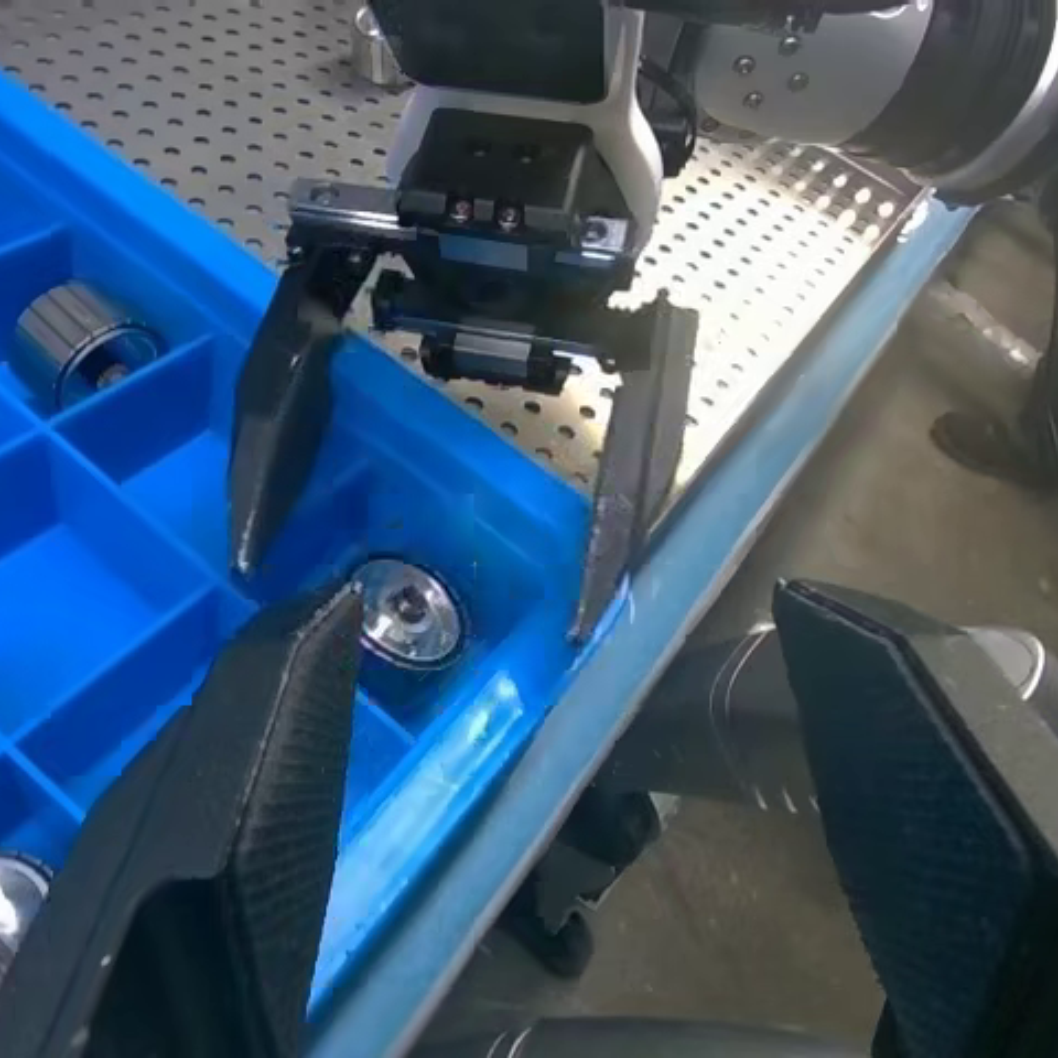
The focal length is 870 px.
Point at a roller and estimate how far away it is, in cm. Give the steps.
Location: (395, 613)
Opposite edges: (404, 564), (417, 669)
Span in pixels = √((417 − 404)² + (669 − 564)²) = 106 px
True span ≈ 2.7 cm
Distance = focal length × true span ÷ span in pixels = 870 × 2.7 ÷ 106 = 22.2 cm
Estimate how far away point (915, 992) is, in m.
0.07
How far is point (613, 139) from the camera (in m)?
0.17
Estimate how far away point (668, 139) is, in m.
0.21
